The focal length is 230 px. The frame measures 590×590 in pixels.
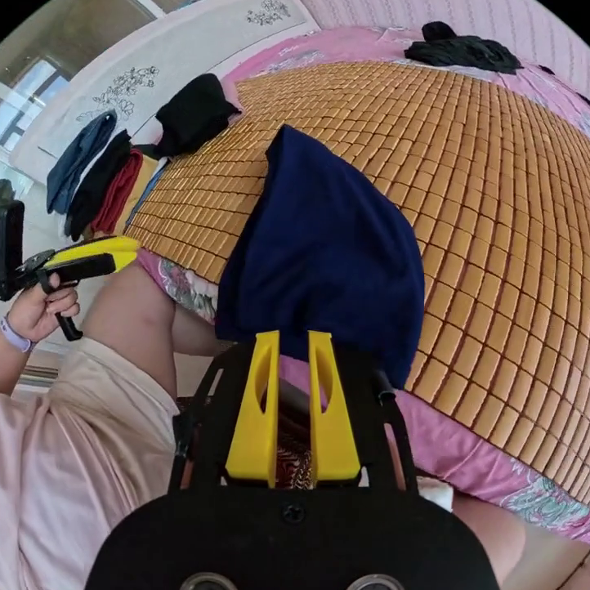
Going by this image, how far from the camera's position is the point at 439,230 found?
23.1 cm

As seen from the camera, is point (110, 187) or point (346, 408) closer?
point (346, 408)

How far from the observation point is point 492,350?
166mm

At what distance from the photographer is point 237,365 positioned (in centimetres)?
9.0

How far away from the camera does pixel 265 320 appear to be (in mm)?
253

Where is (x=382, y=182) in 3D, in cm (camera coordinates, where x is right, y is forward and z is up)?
(11.6, 28.3, 15.5)

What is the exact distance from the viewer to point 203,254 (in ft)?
1.119

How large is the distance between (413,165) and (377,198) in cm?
10.3

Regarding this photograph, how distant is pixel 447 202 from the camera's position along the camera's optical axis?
0.788 feet

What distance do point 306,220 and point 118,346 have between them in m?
0.338

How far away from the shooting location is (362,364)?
9.1 cm

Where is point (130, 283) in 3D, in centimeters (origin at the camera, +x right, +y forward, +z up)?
(-31.7, 37.7, 3.3)

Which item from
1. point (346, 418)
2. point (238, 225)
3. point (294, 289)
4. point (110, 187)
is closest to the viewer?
point (346, 418)

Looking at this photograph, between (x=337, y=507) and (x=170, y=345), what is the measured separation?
1.455 feet

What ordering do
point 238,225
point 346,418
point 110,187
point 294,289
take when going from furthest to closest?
point 110,187 > point 238,225 > point 294,289 > point 346,418

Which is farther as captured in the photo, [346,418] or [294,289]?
[294,289]

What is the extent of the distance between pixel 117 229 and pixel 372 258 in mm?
648

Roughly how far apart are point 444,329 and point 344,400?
0.175 metres

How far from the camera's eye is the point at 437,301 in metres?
0.206

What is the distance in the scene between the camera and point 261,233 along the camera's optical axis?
11.02 inches

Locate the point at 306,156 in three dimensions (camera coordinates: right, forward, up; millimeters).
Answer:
(16, 304, 201)

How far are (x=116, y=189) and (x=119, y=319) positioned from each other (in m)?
0.392

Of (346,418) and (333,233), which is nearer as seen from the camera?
(346,418)
